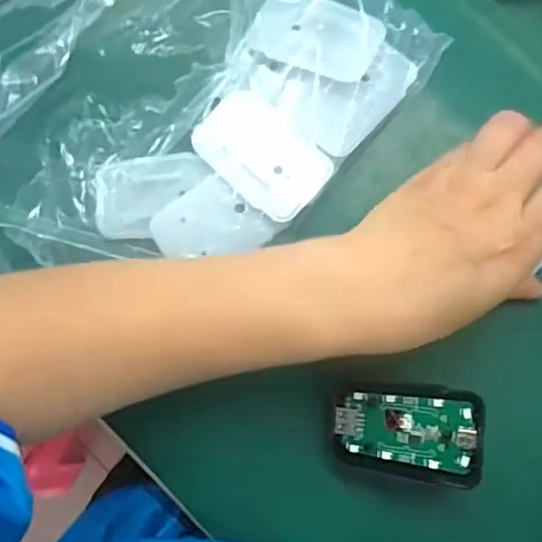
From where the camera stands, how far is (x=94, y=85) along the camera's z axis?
0.336m

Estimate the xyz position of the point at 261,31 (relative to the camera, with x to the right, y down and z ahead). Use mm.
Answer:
(-5, -130, 328)

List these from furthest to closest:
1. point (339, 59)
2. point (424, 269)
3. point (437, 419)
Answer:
point (339, 59) > point (437, 419) > point (424, 269)

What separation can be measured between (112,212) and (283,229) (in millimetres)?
93

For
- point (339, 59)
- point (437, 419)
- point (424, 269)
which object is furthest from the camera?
point (339, 59)

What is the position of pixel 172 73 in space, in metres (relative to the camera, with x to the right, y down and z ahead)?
(-0.053, -0.107, 0.327)

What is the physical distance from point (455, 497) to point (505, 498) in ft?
0.084

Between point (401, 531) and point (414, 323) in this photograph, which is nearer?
point (414, 323)

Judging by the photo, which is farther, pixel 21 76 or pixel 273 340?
pixel 21 76

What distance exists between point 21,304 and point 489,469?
0.809 ft

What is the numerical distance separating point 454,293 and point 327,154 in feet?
0.349

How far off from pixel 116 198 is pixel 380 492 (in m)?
0.209

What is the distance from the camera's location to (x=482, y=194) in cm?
25.8

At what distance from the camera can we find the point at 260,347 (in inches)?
9.96

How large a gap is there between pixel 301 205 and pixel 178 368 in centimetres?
10.9

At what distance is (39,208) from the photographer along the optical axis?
1.049ft

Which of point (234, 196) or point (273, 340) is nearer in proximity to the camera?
point (273, 340)

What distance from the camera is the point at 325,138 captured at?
31.6cm

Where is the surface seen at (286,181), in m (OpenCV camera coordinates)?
(0.008, -0.047, 0.316)

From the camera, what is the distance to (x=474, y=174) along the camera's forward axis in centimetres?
26.3

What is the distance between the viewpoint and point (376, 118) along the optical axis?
320mm

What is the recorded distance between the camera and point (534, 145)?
0.268m

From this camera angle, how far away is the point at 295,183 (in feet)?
1.033
